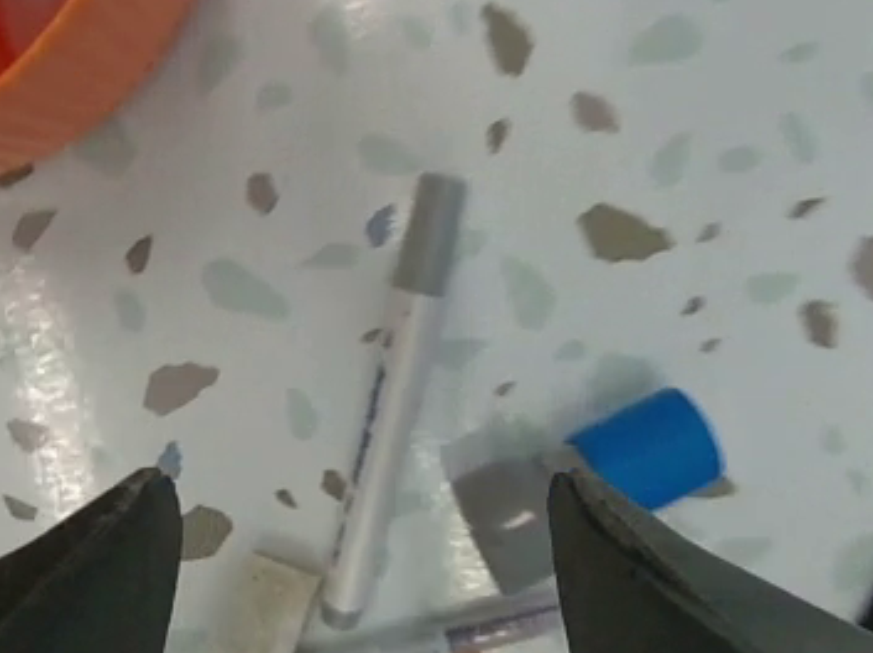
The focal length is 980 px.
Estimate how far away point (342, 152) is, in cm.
25.1
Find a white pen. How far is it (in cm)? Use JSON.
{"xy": [419, 280], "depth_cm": 25.2}
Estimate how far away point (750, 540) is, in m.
0.271
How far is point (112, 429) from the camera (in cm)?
25.9
